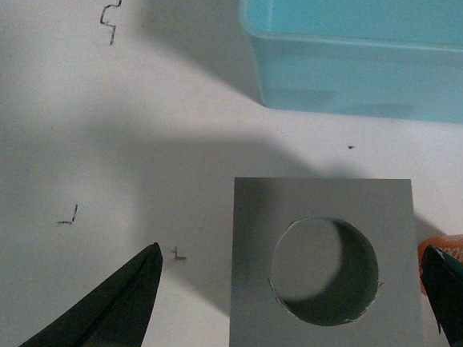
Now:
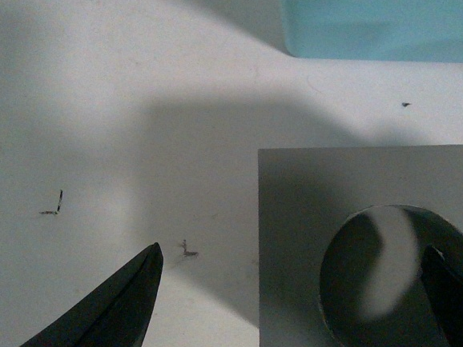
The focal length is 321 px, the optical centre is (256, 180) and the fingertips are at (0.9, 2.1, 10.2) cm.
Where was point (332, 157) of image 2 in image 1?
[285, 184]
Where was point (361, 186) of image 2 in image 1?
[303, 204]
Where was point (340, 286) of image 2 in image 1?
[287, 273]
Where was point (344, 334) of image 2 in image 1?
[290, 305]
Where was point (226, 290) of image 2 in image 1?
[207, 288]
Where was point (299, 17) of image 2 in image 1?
[268, 83]
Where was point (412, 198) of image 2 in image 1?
[335, 213]
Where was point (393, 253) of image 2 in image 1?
[324, 250]
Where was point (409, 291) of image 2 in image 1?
[334, 277]
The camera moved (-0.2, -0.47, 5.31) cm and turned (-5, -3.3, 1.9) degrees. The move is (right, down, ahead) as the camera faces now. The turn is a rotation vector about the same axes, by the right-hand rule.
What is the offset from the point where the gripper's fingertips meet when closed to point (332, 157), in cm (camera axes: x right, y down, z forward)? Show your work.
Same point in image 1: (285, 184)
Lens distortion: small
Without the rotation = (285, 184) rotated by (5, 3.3, -1.9) degrees = (304, 155)
Shift in x = 304 - 332 = -28 px
Pixels from centre = 304 - 256 = 48 px
Depth = (focal length · move right - pixels from centre · move ahead) / shift = (321 · (-0.2) - 48 · 5.31) / (-28) = (-64.2 - 254.88) / (-28) = -319.08 / (-28) = 11.4 cm
Right of the camera = (x - centre x) · depth / focal length = (332 - 256) · 11.4 / 321 = 2.7 cm
Down from the camera = (y - centre y) · depth / focal length = (157 - 180) · 11.4 / 321 = -0.8 cm
Offset = (right, down, depth) - fingertips = (2.7, -0.8, 11.4) - (0.9, 2.1, 10.2) = (1.8, -2.9, 1.2) cm
Between the fingers? no
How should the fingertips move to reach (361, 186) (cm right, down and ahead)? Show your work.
Same point in image 1: (303, 204)
Lens distortion: small
Without the rotation = (303, 204) rotated by (5, 3.3, -1.9) degrees = (322, 174)
Shift in x = 322 - 361 = -39 px
Pixels from centre = 322 - 256 = 66 px
Depth = (focal length · move right - pixels from centre · move ahead) / shift = (321 · (-0.2) - 66 · 5.31) / (-39) = (-64.2 - 350.46) / (-39) = -414.66 / (-39) = 10.6 cm
Right of the camera = (x - centre x) · depth / focal length = (361 - 256) · 10.6 / 321 = 3.5 cm
Down from the camera = (y - centre y) · depth / focal length = (186 - 180) · 10.6 / 321 = 0.2 cm
Offset = (right, down, depth) - fingertips = (3.5, 0.2, 10.6) - (0.9, 2.1, 10.2) = (2.6, -1.9, 0.4) cm
Between the fingers? maybe
